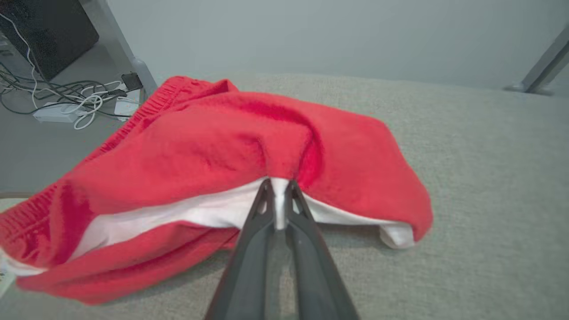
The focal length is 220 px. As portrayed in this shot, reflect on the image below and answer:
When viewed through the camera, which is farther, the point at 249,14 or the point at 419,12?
the point at 249,14

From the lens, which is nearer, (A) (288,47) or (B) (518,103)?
(B) (518,103)

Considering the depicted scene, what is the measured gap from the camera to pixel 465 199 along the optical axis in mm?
142

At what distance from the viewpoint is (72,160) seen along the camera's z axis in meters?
0.700

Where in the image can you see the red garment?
[200, 151]

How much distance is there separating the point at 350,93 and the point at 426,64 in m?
0.350

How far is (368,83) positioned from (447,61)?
0.337m

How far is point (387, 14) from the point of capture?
407mm

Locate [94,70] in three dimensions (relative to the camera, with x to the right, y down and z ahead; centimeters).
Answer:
(-95.9, -50.1, 104.5)

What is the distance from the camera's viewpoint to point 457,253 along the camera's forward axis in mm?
121

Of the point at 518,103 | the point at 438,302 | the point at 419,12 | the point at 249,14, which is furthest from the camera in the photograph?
the point at 249,14

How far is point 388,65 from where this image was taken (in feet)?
1.568

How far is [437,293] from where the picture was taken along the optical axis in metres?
0.110

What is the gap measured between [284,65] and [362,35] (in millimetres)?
181

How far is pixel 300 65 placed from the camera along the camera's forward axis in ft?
1.692

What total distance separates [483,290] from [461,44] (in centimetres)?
50.8

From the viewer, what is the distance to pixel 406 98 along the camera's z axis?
0.752ft

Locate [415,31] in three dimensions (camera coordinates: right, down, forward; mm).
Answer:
(259, -274, 418)
